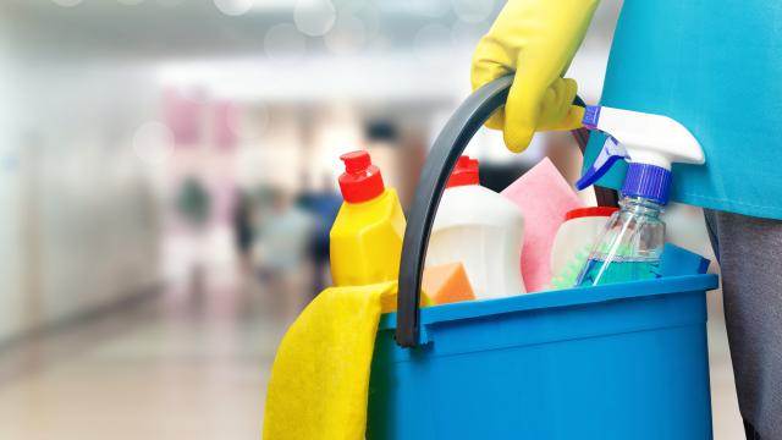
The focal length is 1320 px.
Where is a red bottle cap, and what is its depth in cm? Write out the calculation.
Pixel: (589, 212)
Edges: (565, 215), (618, 209)
Apparent size = sqrt((618 - 565)**2 + (215 - 209)**2) = 53 px
True size ~ 5.4 cm
Depth = focal length * true size / apparent size = 1320 * 5.4 / 53 = 134.5 cm
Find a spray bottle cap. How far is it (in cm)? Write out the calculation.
Pixel: (640, 150)
Edges: (584, 125), (701, 163)
Apparent size = sqrt((701 - 584)**2 + (163 - 125)**2) = 123 px
True size ~ 10.6 cm
Depth = focal length * true size / apparent size = 1320 * 10.6 / 123 = 113.8 cm
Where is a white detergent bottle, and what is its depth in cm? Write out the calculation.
Pixel: (478, 234)
Edges: (453, 169), (502, 296)
Apparent size = sqrt((502 - 453)**2 + (296 - 169)**2) = 136 px
True size ~ 13.3 cm
Depth = focal length * true size / apparent size = 1320 * 13.3 / 136 = 129.1 cm
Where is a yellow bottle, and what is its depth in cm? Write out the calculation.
Pixel: (365, 226)
Edges: (365, 152), (367, 284)
Apparent size = sqrt((367 - 365)**2 + (284 - 152)**2) = 132 px
True size ~ 12.0 cm
Depth = focal length * true size / apparent size = 1320 * 12.0 / 132 = 120.0 cm
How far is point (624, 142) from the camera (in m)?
1.138
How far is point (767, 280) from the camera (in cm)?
110.4
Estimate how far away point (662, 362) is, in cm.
112.5
